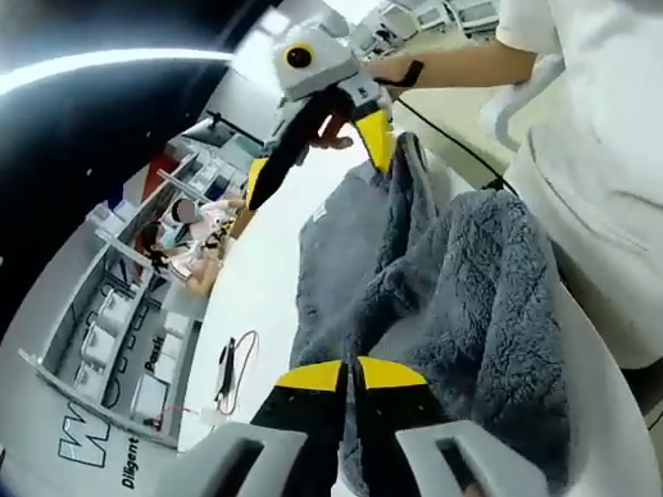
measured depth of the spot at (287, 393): 82 millimeters
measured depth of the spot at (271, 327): 576 millimeters
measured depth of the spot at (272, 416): 69 millimeters
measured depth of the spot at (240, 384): 525 millimeters
